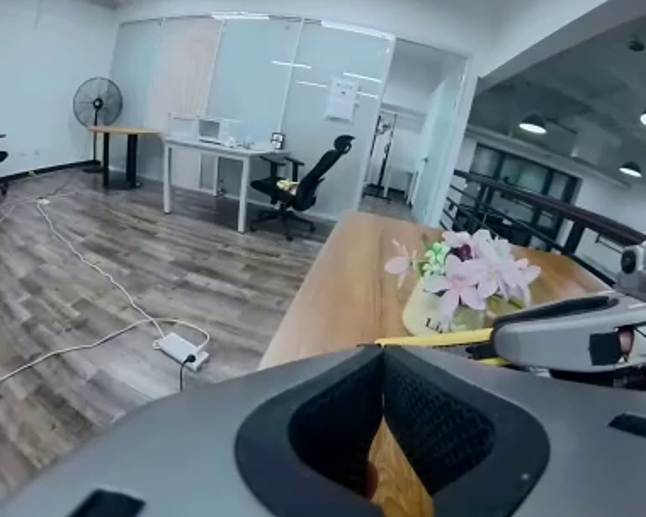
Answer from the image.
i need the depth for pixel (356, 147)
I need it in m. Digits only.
2.916
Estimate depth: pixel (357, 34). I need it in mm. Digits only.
2373
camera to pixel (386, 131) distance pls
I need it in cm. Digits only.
432.8
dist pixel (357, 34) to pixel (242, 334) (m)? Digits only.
3.286
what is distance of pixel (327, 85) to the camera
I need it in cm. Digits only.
269.3
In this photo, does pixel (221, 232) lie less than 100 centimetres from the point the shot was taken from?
No.
